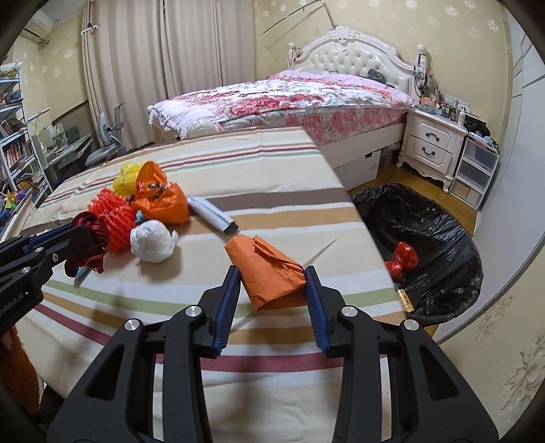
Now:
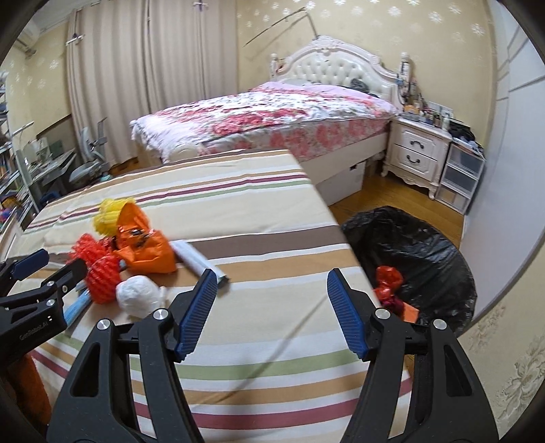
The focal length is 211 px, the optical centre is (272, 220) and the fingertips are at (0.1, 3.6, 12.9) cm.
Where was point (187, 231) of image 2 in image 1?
[202, 190]
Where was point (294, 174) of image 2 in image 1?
[306, 146]
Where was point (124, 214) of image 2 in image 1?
[143, 172]
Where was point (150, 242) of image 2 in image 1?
[167, 193]
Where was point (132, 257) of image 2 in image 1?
[148, 206]
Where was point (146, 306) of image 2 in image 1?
[157, 246]
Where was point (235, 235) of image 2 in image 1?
[247, 193]
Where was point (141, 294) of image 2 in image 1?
[153, 233]
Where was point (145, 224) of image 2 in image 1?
[163, 179]
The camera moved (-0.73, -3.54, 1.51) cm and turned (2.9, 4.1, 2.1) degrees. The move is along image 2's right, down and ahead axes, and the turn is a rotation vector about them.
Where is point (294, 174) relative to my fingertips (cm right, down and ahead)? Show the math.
Match in image 1: (306, 146)
Lens distortion: too large to triangulate
Estimated depth ~ 33.4 cm
Right of the camera = (x - centre x) * depth / focal length = (294 - 272) * 33.4 / 211 = 3.5 cm
Down from the camera = (y - centre y) * depth / focal length = (174 - 220) * 33.4 / 211 = -7.3 cm
From the fingertips = (right, down, depth) - fingertips = (3.5, -7.3, 33.4) - (0.1, 3.6, 12.9) = (3.4, -10.9, 20.5) cm
Between the fingers? no
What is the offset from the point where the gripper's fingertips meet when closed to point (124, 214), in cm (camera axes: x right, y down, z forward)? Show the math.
Match in image 1: (143, 172)
Lens distortion: too large to triangulate
Estimated depth ~ 19.3 cm
Right of the camera ~ -16.6 cm
Down from the camera ~ -0.6 cm
From the fingertips = (right, down, depth) - fingertips = (-16.6, -0.6, 19.3) - (0.1, 3.6, 12.9) = (-16.7, -4.2, 6.4) cm
Between the fingers? no
